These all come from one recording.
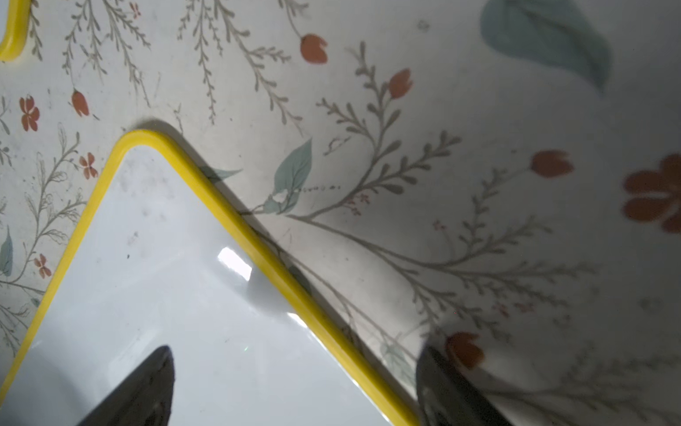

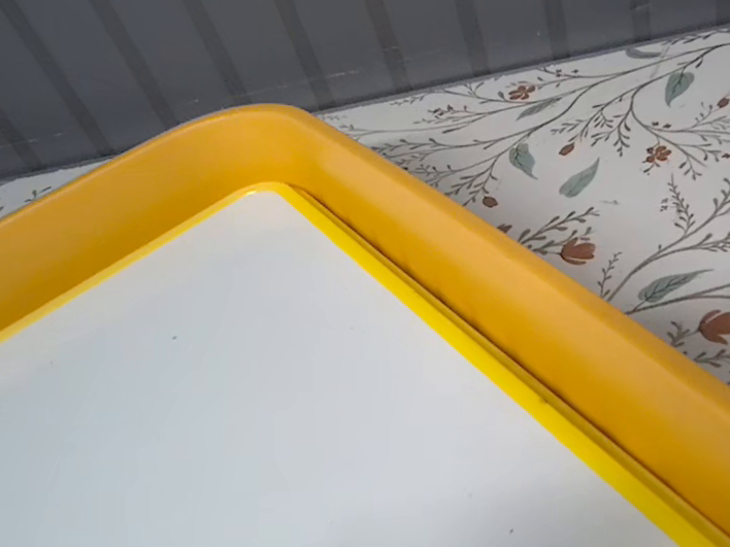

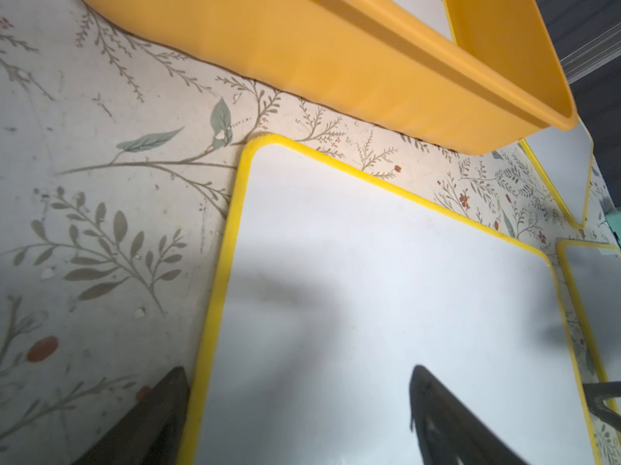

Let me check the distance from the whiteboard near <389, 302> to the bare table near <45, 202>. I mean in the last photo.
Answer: 16.1 cm
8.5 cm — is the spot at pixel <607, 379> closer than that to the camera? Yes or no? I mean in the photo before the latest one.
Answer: no
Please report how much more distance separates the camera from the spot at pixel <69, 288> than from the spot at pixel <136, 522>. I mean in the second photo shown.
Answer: 11.0 cm
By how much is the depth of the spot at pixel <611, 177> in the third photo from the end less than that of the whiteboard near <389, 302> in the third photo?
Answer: 7.6 cm
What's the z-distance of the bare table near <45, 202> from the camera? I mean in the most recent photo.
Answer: 8.8 cm
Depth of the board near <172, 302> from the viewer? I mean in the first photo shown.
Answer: 12.3 cm
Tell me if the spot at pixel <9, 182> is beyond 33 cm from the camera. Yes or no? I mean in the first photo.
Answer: no
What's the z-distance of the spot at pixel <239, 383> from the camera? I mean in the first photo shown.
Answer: 12.3 cm
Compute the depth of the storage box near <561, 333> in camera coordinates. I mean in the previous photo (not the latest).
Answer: 17.9 cm
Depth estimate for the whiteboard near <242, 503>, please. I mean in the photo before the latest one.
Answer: 19.5 cm
